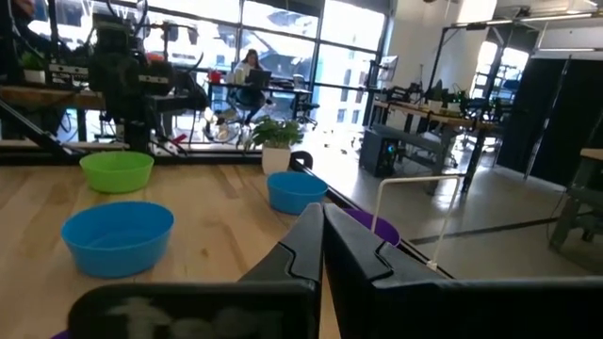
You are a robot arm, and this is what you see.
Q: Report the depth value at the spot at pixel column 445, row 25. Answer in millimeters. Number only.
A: 4075
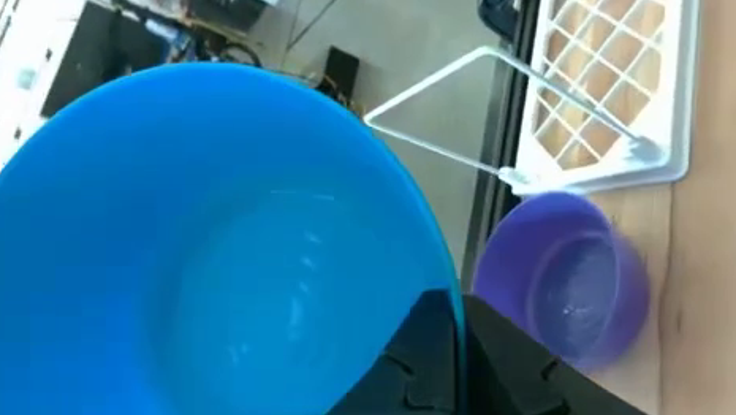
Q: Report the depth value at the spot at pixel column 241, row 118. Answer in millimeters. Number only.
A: 123
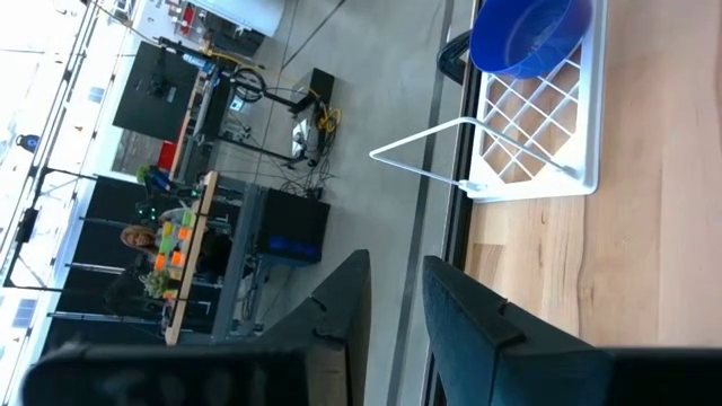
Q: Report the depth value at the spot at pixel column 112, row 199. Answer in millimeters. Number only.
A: 3503
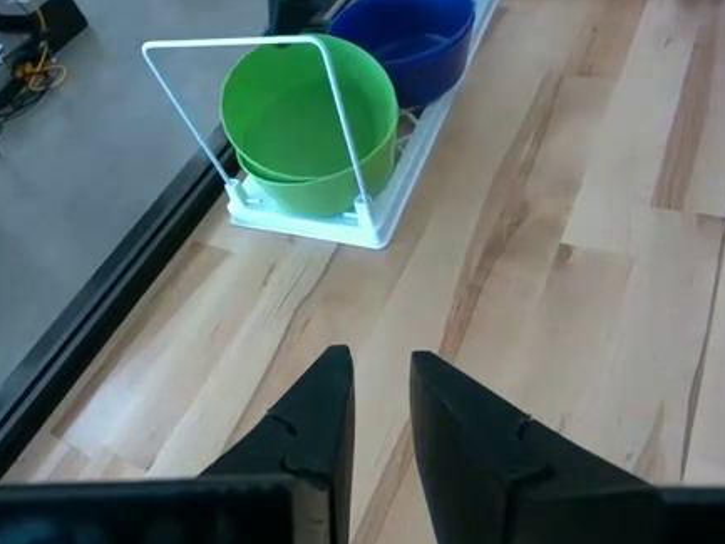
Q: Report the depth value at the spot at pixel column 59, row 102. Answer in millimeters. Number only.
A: 2497
